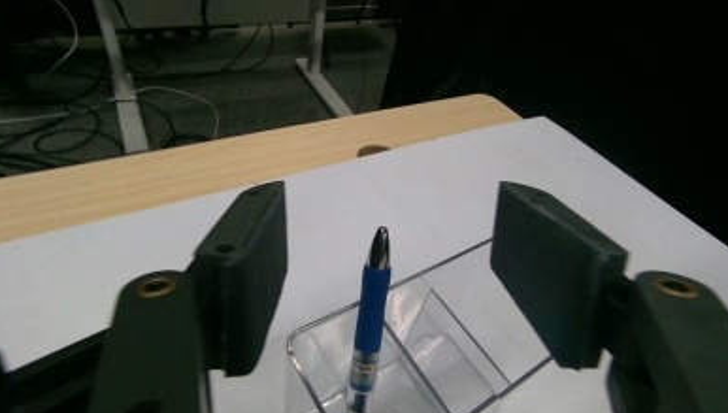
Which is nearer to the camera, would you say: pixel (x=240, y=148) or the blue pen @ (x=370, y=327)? The blue pen @ (x=370, y=327).
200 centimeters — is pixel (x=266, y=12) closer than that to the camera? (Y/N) Y.
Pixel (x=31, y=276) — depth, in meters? Roughly 0.268 meters.
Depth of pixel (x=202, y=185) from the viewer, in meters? Roughly 0.378 meters.
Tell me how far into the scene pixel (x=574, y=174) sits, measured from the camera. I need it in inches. Roughly 17.9 inches.
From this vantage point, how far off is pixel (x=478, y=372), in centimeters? Roughly 27.0 centimeters.
